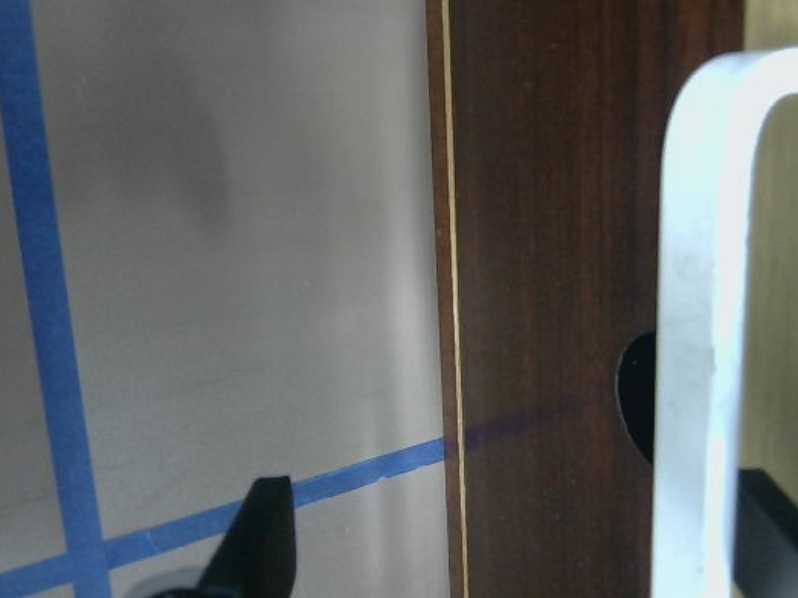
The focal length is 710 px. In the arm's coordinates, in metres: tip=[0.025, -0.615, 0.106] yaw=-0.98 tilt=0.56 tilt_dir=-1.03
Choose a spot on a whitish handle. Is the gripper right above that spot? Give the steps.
Whitish handle: pixel (725, 102)
Where the gripper would land: (323, 362)
Offset right in the image ≈ 0.008 m
Offset up in the image ≈ 0.082 m
Image right, in the arm's axes = (cos(yaw), sin(yaw)) = (cos(-0.98), sin(-0.98)) = (0.557, -0.830)
Image up, in the arm's axes = (-sin(yaw), cos(yaw)) = (0.830, 0.557)
Move = offset right * image right + offset up * image up = 0.008 * (0.557, -0.830) + 0.082 * (0.830, 0.557) = (0.073, 0.039) m
New position = tip + move = (0.025, -0.615) + (0.073, 0.039) = (0.098, -0.576) m
Length of the move = sqrt(0.073^2 + 0.039^2) = 0.083 m
Lined up (within 0.02 m)? 0.083 >= 0.02, so no
